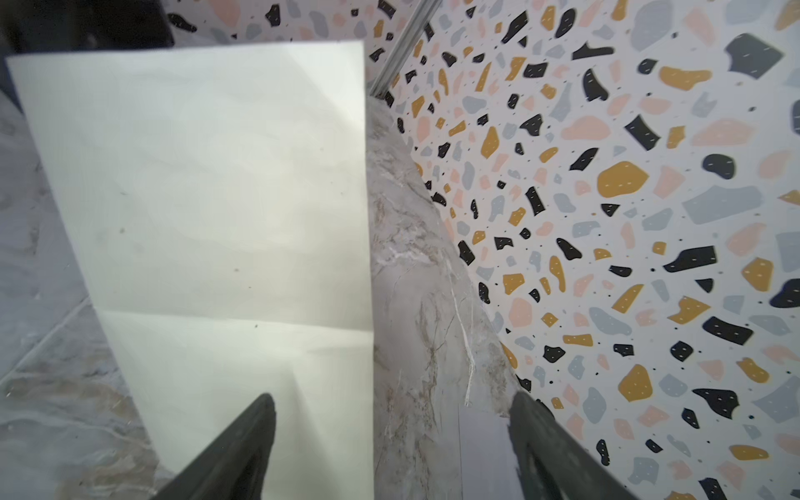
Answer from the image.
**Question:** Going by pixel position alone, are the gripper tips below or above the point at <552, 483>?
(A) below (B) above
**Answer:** B

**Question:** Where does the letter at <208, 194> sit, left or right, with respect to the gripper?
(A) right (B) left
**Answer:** B

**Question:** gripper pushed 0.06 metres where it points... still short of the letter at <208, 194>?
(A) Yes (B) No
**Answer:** B

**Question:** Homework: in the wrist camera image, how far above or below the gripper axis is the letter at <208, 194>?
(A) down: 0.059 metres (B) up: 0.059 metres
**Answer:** B

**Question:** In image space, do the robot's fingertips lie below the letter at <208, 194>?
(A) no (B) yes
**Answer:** B

